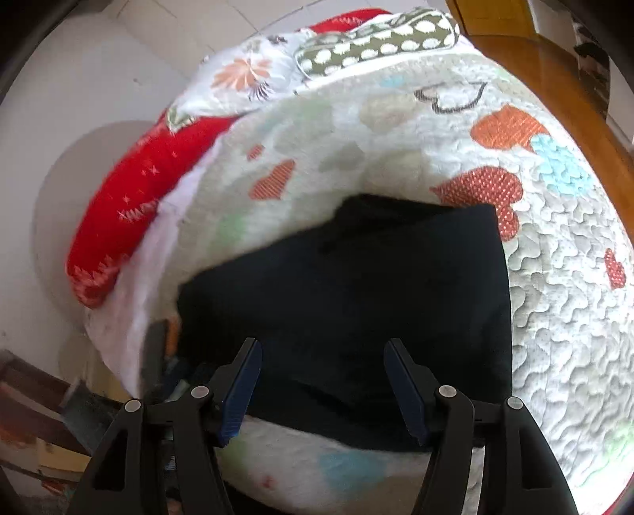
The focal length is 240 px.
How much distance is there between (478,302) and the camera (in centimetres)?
15.1

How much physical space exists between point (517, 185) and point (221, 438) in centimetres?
28.5

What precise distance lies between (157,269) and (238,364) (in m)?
0.530

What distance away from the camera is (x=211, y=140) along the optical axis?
2.018 feet

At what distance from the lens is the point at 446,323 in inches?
6.17

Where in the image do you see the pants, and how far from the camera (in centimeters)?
[357,309], 19.0 centimeters

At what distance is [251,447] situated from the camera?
0.214 metres

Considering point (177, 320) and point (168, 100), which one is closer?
point (177, 320)

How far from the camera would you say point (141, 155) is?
1.784 ft

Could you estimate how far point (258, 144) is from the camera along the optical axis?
1.427 feet

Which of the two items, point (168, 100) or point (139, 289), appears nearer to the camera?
point (139, 289)

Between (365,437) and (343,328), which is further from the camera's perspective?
(343,328)

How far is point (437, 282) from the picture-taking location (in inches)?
6.56

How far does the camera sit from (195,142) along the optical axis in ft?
1.942

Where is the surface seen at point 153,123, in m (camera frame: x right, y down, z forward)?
(-1.289, -1.242, 1.289)

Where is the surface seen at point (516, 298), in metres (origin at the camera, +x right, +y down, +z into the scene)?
(0.158, 0.013, 0.147)

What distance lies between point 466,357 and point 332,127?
1.228 feet
